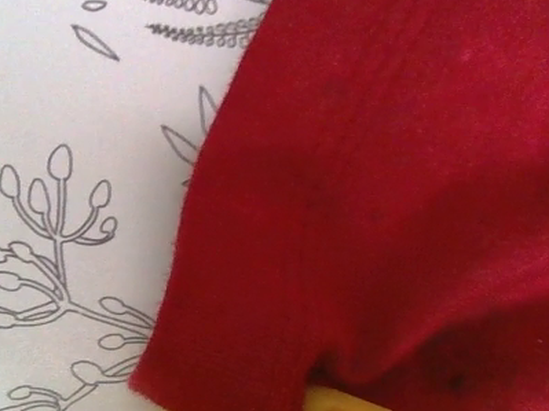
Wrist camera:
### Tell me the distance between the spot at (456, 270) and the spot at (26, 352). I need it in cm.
7.8 cm

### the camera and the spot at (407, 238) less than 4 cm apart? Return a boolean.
false

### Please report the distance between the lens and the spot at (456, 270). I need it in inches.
3.7 in

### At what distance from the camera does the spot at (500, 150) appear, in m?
0.096 m

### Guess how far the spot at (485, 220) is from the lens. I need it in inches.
3.8 in

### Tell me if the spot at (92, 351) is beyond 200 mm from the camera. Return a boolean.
false

